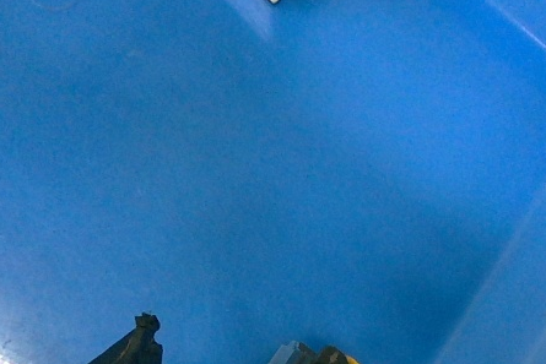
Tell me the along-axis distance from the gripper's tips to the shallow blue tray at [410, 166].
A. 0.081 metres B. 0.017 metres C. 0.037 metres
A. 0.081 metres
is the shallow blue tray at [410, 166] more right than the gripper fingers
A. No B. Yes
B. Yes
